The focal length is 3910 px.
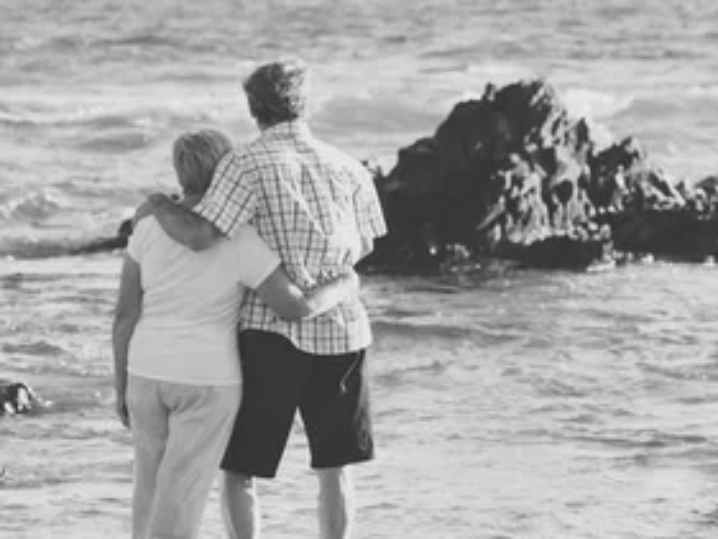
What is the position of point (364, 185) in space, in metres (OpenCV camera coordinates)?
(0.02, -0.26, 11.90)

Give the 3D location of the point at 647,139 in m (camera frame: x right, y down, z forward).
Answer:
(3.99, -1.80, 54.22)

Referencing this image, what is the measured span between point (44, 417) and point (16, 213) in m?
19.7

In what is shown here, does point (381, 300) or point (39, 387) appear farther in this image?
point (381, 300)

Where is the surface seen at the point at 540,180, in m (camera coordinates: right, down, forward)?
(1.54, -0.76, 33.38)

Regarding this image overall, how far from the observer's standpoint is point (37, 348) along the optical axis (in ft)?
81.5

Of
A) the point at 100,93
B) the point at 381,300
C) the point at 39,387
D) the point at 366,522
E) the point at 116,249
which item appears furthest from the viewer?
the point at 100,93

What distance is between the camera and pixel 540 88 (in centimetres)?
3365

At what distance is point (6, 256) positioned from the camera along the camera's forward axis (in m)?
34.4

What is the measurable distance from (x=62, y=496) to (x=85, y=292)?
1284cm

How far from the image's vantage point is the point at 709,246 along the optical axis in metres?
32.6

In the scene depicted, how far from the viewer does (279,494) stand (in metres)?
16.7

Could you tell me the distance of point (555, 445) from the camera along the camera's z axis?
61.6 feet

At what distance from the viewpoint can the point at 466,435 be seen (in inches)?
764

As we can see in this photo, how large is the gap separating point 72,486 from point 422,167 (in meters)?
16.1

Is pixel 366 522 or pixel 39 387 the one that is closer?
pixel 366 522

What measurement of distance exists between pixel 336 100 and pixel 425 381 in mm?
40915

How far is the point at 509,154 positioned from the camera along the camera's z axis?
108 feet

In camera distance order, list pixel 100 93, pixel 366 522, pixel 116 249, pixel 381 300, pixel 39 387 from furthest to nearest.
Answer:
pixel 100 93 → pixel 116 249 → pixel 381 300 → pixel 39 387 → pixel 366 522

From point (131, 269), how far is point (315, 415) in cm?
71

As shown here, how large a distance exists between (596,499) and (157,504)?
4875 mm

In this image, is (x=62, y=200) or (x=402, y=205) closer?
(x=402, y=205)

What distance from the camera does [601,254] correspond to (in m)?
32.0
